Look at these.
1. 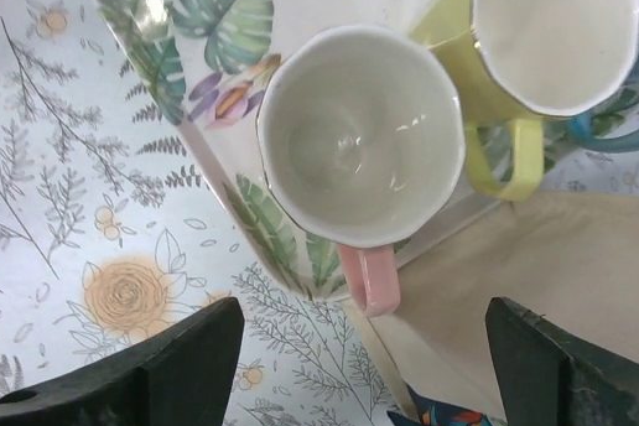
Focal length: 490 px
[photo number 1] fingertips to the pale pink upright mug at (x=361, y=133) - 17 centimeters.
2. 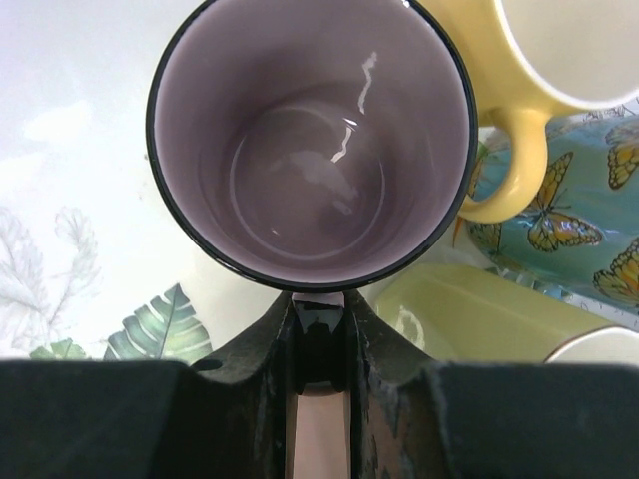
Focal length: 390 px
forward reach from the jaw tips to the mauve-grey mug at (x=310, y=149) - 6 centimeters.
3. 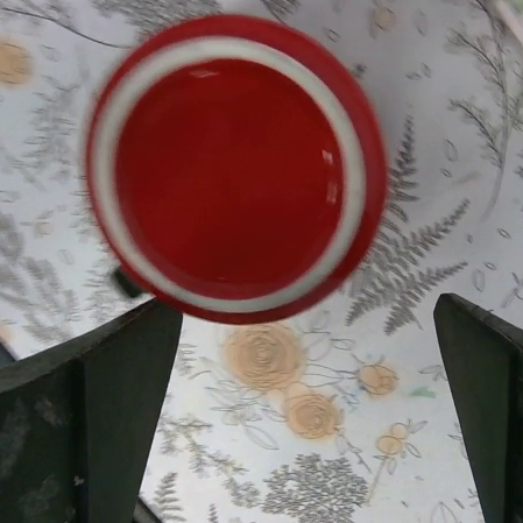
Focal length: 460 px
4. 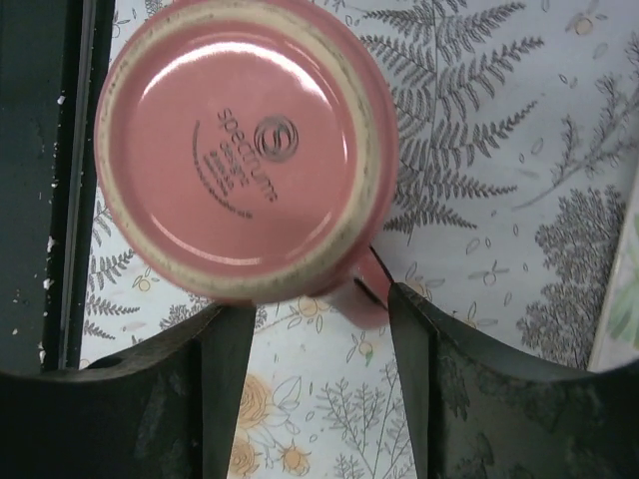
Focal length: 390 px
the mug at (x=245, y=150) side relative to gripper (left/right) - Left.
